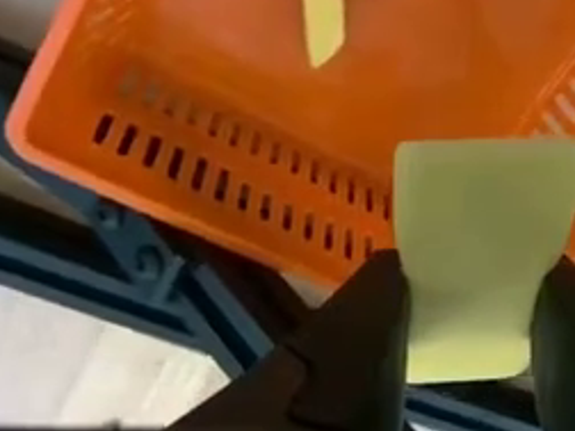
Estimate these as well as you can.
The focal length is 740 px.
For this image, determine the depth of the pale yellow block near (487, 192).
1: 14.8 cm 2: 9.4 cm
2

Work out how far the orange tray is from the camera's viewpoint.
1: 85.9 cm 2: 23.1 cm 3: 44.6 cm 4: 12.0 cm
2

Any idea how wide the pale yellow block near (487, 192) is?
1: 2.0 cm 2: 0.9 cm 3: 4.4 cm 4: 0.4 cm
1

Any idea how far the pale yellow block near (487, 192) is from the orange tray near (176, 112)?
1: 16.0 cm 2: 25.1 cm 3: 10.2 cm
1

